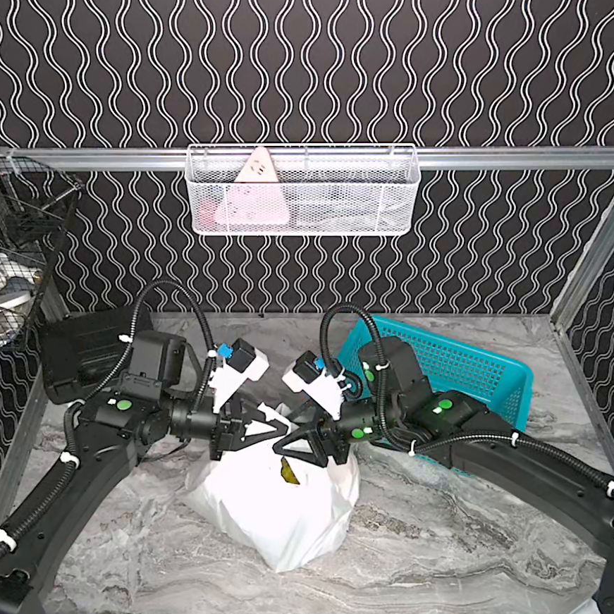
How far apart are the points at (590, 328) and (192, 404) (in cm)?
95.1
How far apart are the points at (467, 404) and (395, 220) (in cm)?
43.5
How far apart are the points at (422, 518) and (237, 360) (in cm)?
49.1
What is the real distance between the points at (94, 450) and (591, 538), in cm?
48.1
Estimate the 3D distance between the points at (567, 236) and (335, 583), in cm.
84.6
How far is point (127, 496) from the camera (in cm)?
95.0
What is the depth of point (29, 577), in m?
0.43
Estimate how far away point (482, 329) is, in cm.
121.6
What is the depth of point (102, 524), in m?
0.92
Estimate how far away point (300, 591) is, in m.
0.85
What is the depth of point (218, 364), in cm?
65.4
